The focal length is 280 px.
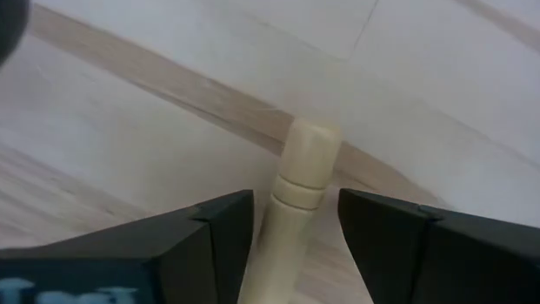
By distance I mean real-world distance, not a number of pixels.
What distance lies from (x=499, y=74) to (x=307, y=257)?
0.107m

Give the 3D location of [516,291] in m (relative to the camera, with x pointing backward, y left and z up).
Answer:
(-0.039, -0.035, -0.020)

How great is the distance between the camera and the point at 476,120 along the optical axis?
0.367 ft

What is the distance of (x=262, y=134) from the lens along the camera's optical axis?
4.47 inches

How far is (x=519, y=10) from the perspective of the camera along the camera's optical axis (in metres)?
0.109

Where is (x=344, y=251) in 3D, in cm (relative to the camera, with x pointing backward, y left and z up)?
(-11.5, -3.1, -4.1)

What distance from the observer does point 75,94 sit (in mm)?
114

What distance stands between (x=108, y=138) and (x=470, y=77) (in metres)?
0.148

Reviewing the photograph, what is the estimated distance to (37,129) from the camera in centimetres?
11.4

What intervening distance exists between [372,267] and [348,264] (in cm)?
3.9

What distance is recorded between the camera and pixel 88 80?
113 mm

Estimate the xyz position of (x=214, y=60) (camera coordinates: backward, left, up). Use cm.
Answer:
(-11.2, 2.2, 3.6)

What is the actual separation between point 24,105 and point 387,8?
151 millimetres

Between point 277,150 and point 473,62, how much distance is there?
8.6 cm

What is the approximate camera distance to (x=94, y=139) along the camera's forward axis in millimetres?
114

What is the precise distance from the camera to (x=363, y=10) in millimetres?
110

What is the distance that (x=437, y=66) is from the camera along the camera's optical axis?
11.1cm

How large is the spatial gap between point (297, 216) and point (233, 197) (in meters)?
0.026
